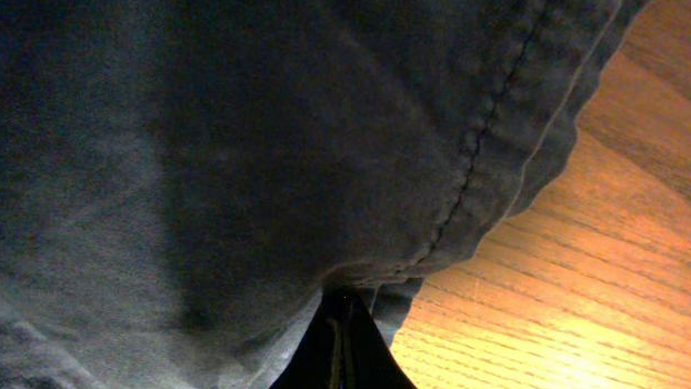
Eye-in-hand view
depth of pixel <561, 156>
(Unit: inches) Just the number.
3

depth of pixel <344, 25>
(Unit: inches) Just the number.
3

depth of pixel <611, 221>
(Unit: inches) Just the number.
3

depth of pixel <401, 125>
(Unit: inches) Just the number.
3

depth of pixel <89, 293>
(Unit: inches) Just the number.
4

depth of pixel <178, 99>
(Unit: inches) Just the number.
3

